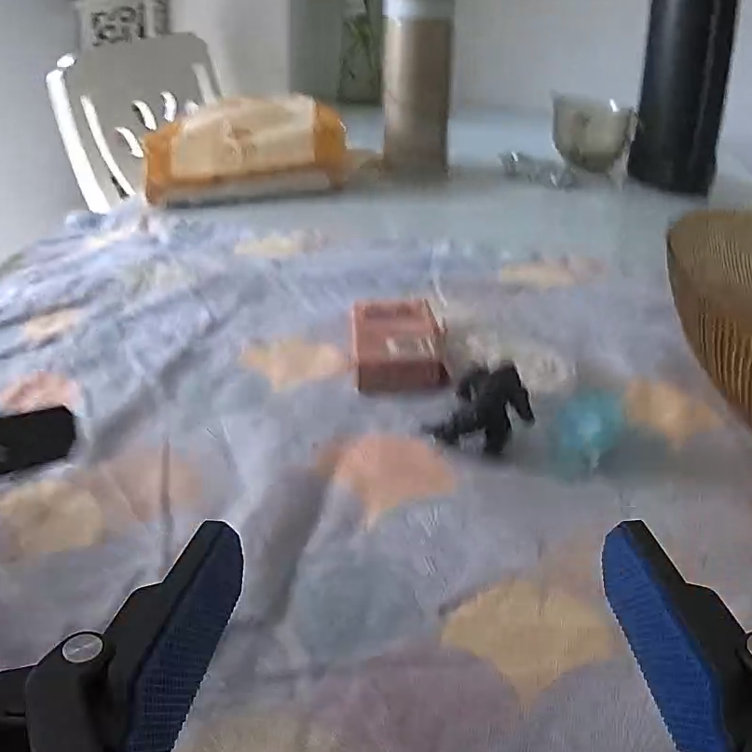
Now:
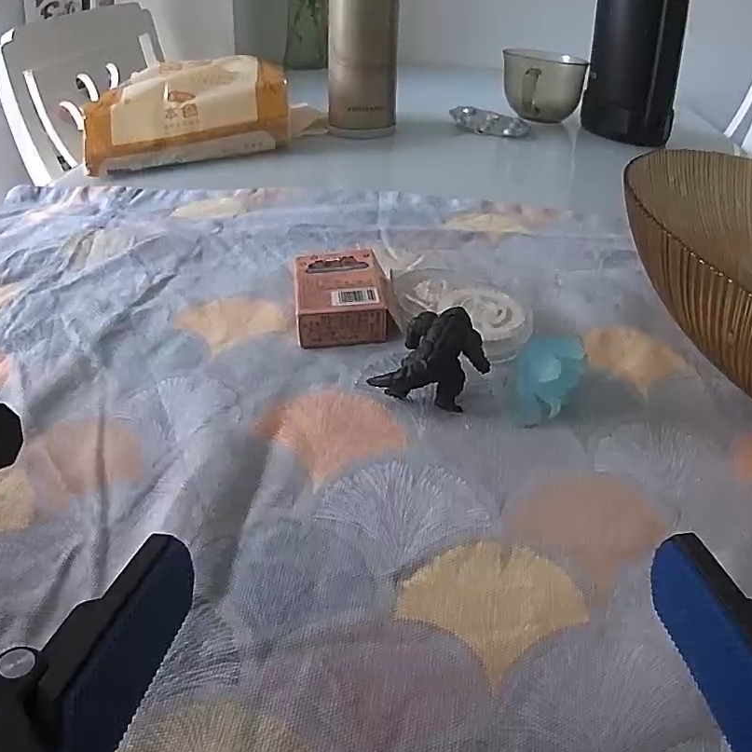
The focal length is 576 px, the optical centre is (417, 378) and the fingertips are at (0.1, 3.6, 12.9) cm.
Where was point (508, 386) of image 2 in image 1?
[552, 437]
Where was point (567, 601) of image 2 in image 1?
[597, 638]
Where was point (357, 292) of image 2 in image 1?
[412, 340]
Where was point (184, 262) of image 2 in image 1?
[246, 301]
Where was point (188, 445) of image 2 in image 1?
[251, 479]
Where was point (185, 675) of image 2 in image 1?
[243, 688]
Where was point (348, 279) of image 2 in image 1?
[403, 327]
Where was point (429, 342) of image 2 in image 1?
[478, 393]
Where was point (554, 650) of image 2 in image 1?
[582, 682]
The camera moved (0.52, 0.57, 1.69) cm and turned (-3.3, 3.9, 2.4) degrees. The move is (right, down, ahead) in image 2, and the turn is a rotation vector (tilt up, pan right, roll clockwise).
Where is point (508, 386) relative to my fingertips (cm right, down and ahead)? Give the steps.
In image 1: (552, 437)
Lens distortion: too large to triangulate
Depth ≈ 23.7 cm
Right of the camera = (x - centre x) · depth / focal length = (508 - 417) · 23.7 / 576 = 3.7 cm
Down from the camera = (y - centre y) · depth / focal length = (386 - 378) · 23.7 / 576 = 0.3 cm
From the fingertips = (right, down, depth) - fingertips = (3.7, 0.3, 23.7) - (0.1, 3.6, 12.9) = (3.6, -3.3, 10.8) cm
Is that point where the fingertips would close? no
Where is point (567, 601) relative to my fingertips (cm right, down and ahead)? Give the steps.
In image 1: (597, 638)
Lens distortion: too large to triangulate
Depth ≈ 16.0 cm
Right of the camera ≈ 4.5 cm
Down from the camera ≈ 6.7 cm
From the fingertips = (right, down, depth) - fingertips = (4.5, 6.7, 16.0) - (0.1, 3.6, 12.9) = (4.4, 3.1, 3.1) cm
Is that point where the fingertips would close? no
